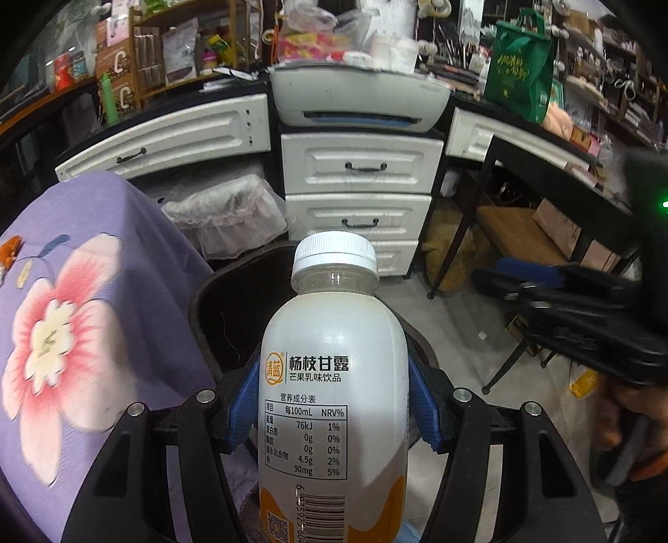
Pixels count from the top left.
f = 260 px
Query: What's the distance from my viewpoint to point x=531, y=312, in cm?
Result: Around 9.7 cm.
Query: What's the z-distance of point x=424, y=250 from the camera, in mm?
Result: I'd say 929 mm.
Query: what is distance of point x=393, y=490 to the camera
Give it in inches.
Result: Looks like 2.5 in.
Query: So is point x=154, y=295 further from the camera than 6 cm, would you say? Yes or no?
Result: yes
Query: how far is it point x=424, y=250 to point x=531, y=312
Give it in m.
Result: Roughly 0.878 m in a straight line.
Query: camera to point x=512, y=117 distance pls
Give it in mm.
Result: Estimated at 495 mm.
